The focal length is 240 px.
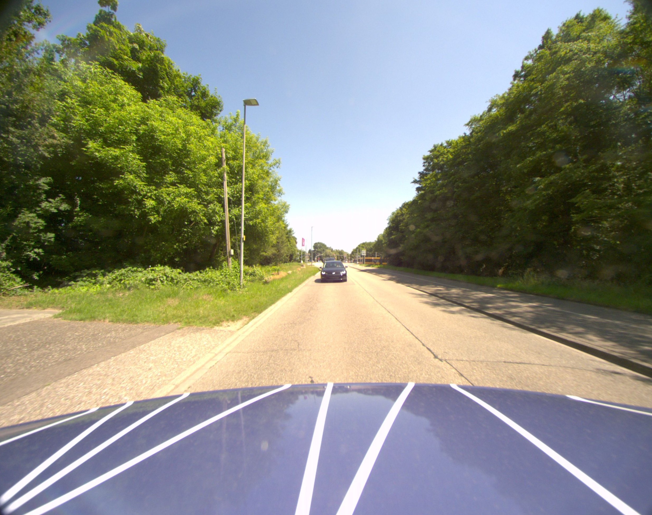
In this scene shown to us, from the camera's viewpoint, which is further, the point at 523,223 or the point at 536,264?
the point at 536,264

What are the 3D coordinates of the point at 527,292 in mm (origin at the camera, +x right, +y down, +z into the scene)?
(9448, 1661, 11016)

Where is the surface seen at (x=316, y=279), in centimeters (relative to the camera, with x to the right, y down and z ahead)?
(-75, 185, 2000)

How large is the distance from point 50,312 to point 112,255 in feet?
20.1

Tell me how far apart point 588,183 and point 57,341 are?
68.6 ft

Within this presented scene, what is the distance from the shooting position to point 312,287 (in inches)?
563

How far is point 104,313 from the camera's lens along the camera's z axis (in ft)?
19.6

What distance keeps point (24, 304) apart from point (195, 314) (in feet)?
15.9

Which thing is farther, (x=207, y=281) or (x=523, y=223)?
(x=523, y=223)

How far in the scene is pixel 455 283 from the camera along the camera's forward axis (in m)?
17.5

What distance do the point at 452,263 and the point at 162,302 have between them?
28898mm

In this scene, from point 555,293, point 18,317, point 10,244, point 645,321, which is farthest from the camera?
point 555,293

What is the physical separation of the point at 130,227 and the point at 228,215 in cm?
400

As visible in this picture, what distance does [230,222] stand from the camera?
1256 centimetres

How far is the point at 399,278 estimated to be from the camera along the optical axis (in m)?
22.6

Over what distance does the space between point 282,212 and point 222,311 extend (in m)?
10.1

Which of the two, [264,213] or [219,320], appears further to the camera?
[264,213]

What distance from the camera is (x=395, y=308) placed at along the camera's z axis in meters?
8.20

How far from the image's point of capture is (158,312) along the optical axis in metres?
6.18

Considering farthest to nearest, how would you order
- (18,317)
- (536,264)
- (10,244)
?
(536,264)
(10,244)
(18,317)

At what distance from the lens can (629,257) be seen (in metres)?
11.2

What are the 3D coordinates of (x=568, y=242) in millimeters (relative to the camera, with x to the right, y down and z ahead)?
(17309, -1067, 16810)

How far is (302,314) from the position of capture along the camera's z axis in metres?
7.33
